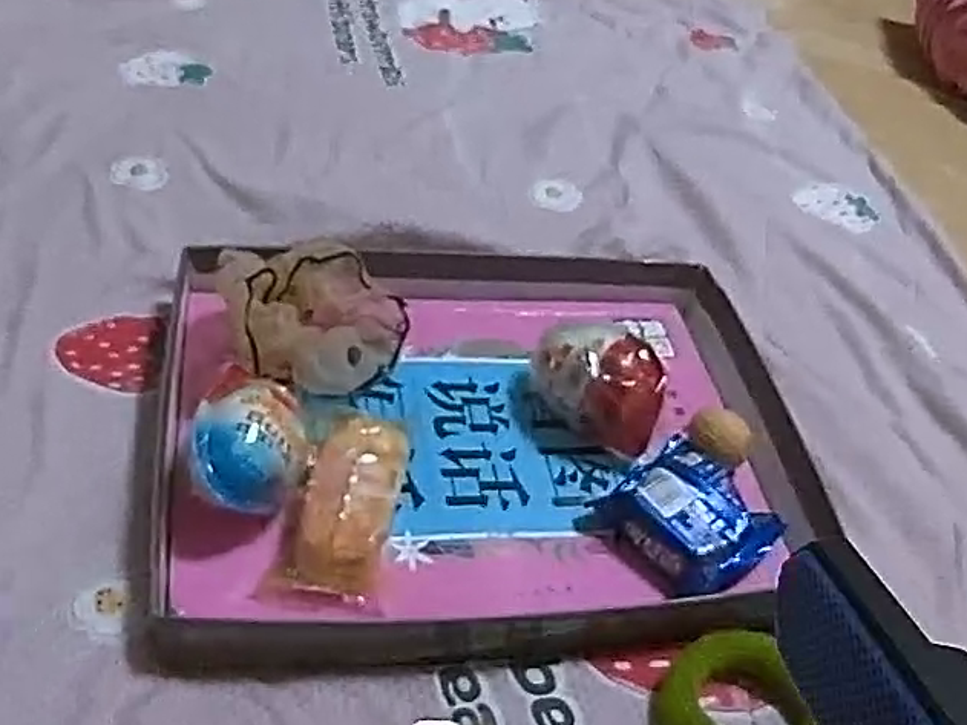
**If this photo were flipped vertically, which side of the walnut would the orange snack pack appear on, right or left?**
left

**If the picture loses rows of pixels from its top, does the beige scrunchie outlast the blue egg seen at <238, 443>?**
no

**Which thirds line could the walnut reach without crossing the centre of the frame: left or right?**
right

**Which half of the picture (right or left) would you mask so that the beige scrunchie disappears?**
left

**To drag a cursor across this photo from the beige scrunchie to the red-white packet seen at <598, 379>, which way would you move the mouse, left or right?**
right

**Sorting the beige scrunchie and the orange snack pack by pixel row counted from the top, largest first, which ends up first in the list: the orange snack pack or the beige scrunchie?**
the orange snack pack

